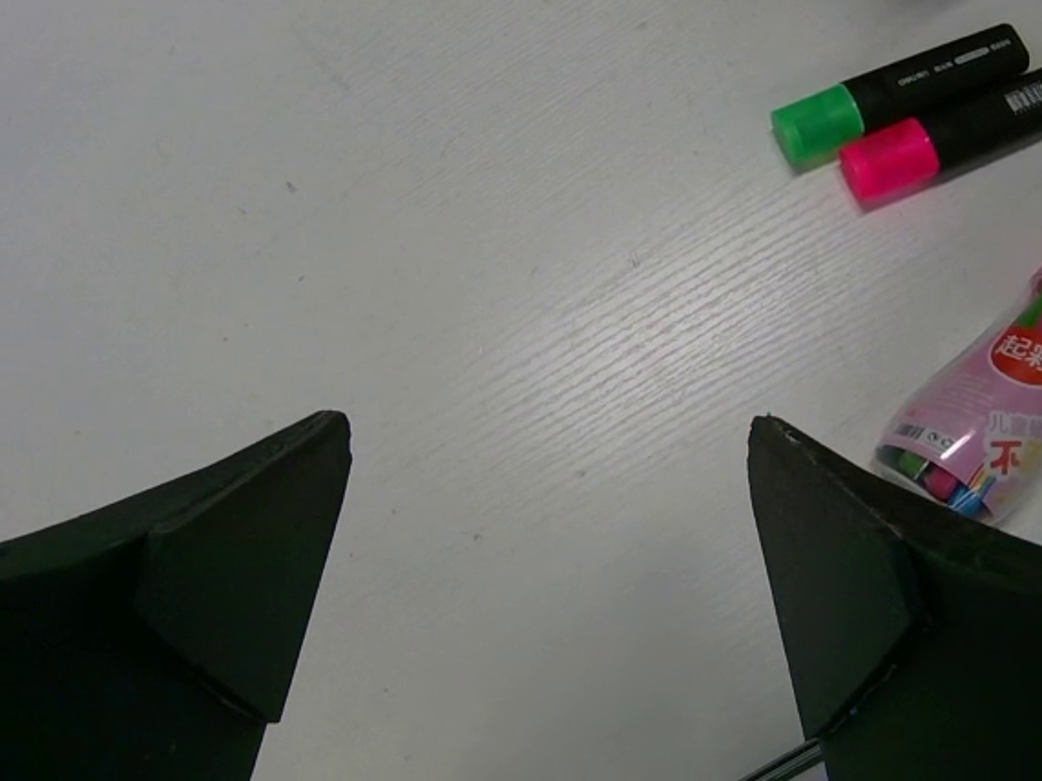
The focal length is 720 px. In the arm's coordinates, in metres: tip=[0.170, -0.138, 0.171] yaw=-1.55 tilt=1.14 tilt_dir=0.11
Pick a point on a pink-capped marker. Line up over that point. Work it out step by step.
Pink-capped marker: at (971, 128)
Spot straight below the gripper: (637, 482)
Offset right in the image ~ 0.143 m
Offset up in the image ~ 0.139 m
Image right, in the arm's axes = (cos(yaw), sin(yaw)) = (cos(-1.55), sin(-1.55)) = (0.021, -1.000)
Image up, in the arm's axes = (-sin(yaw), cos(yaw)) = (1.000, 0.021)
Move = offset right * image right + offset up * image up = 0.143 * (0.021, -1.000) + 0.139 * (1.000, 0.021) = (0.142, -0.140) m
Target = tip + move = (0.170, -0.138) + (0.142, -0.140) = (0.312, -0.278) m
Distance to move = sqrt(0.142**2 + (-0.140)**2) = 0.199 m
Lined up already (within 0.02 m)? 0.199 >= 0.02, so no
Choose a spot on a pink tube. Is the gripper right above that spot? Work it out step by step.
Pink tube: at (1031, 371)
Spot straight below the gripper: (637, 482)
Offset right in the image ~ 0.142 m
Offset up in the image ~ 0.032 m
Image right, in the arm's axes = (cos(yaw), sin(yaw)) = (cos(-1.55), sin(-1.55)) = (0.021, -1.000)
Image up, in the arm's axes = (-sin(yaw), cos(yaw)) = (1.000, 0.021)
Move = offset right * image right + offset up * image up = 0.142 * (0.021, -1.000) + 0.032 * (1.000, 0.021) = (0.035, -0.141) m
Target = tip + move = (0.170, -0.138) + (0.035, -0.141) = (0.205, -0.279) m
Distance to move = sqrt(0.035**2 + (-0.141)**2) = 0.145 m
Lined up (within 0.02 m)? 0.145 >= 0.02, so no
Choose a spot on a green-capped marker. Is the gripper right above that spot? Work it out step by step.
Green-capped marker: at (896, 95)
Spot straight below the gripper: (637, 482)
Offset right in the image ~ 0.116 m
Offset up in the image ~ 0.158 m
Image right, in the arm's axes = (cos(yaw), sin(yaw)) = (cos(-1.55), sin(-1.55)) = (0.021, -1.000)
Image up, in the arm's axes = (-sin(yaw), cos(yaw)) = (1.000, 0.021)
Move = offset right * image right + offset up * image up = 0.116 * (0.021, -1.000) + 0.158 * (1.000, 0.021) = (0.160, -0.113) m
Target = tip + move = (0.170, -0.138) + (0.160, -0.113) = (0.330, -0.251) m
Distance to move = sqrt(0.160**2 + (-0.113)**2) = 0.196 m
Lined up (within 0.02 m)? 0.196 >= 0.02, so no
